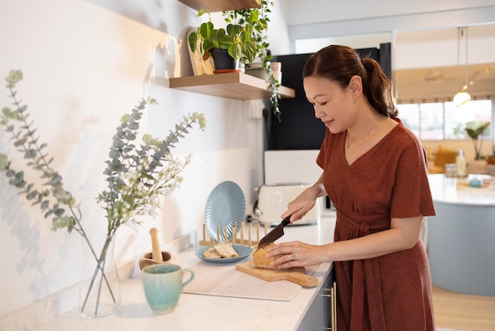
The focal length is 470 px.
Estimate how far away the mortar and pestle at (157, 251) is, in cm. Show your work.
Edges: (155, 227), (155, 264)
Real span ~ 11.0 cm
Span in the image = 264 - 227 = 37 px
Distance = focal length * real span / span in the image = 470 * 11.0 / 37 = 139.7 cm
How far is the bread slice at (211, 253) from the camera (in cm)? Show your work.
Edges: (203, 256), (221, 256)
Real span ~ 5.9 cm
Span in the image = 221 - 203 = 18 px
Distance = focal length * real span / span in the image = 470 * 5.9 / 18 = 154.1 cm
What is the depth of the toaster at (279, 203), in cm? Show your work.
Edges: (255, 210), (322, 208)
Real span ~ 30.9 cm
Span in the image = sqrt((322 - 255)**2 + (210 - 208)**2) = 67 px
Distance = focal length * real span / span in the image = 470 * 30.9 / 67 = 216.8 cm
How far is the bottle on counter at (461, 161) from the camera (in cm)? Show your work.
Edges: (461, 149), (461, 177)
Real span ~ 32.1 cm
Span in the image = 177 - 149 = 28 px
Distance = focal length * real span / span in the image = 470 * 32.1 / 28 = 538.8 cm
